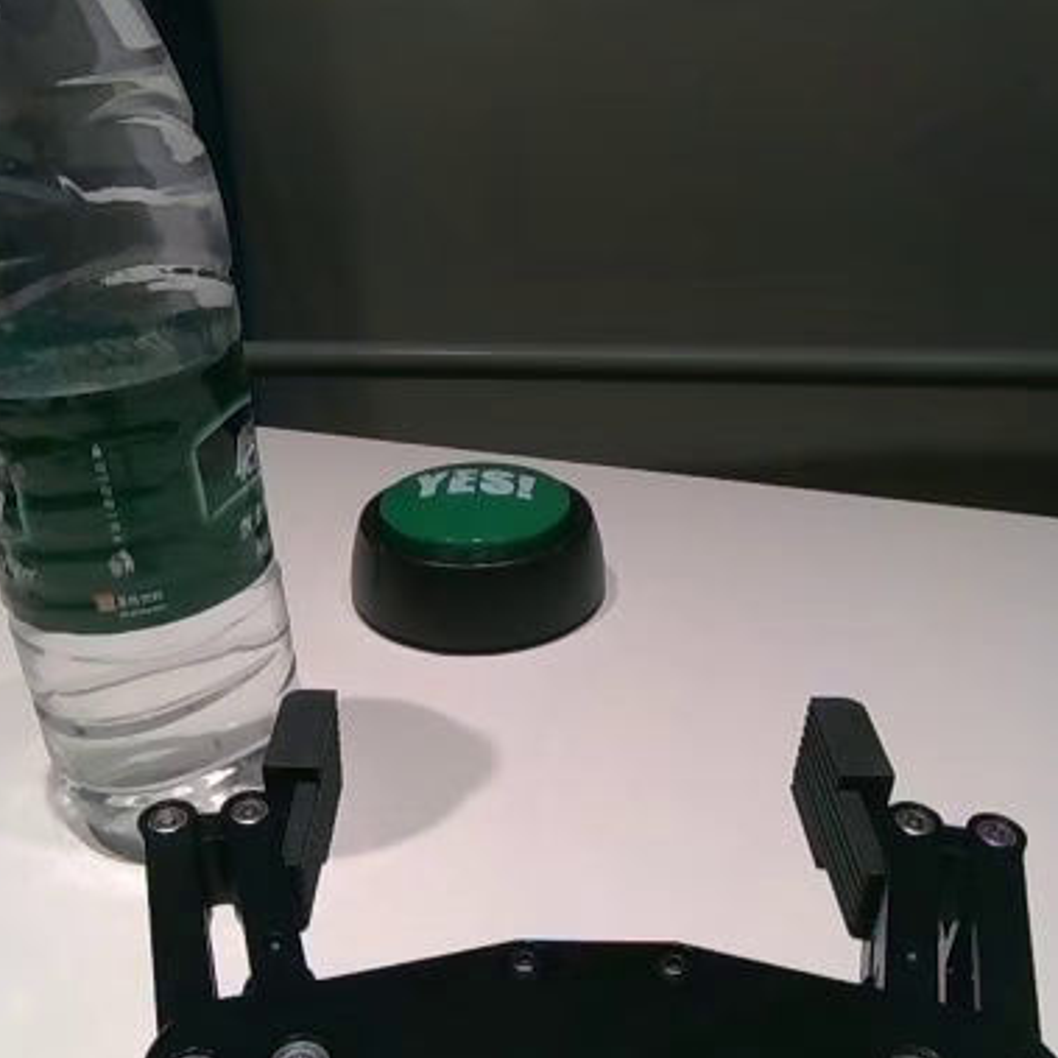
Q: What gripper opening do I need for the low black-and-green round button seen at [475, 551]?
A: That'd be about 8.1 centimetres.
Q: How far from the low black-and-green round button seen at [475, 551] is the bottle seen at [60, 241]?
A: Somewhere around 17.0 centimetres.
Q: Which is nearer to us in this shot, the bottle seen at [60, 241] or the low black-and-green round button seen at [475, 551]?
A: The bottle is nearer.
